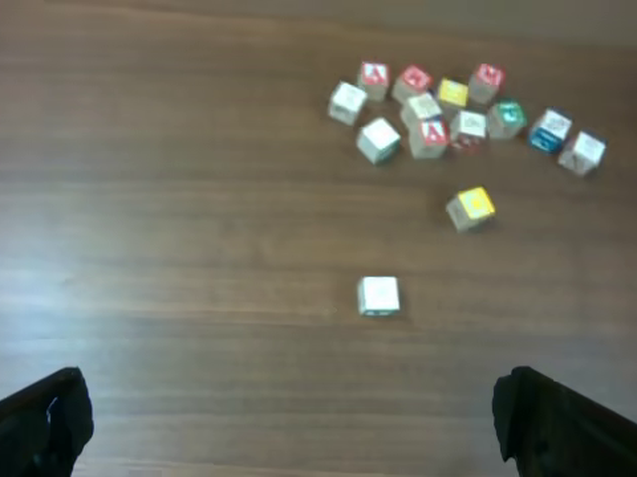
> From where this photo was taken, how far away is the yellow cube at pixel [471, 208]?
446 mm.
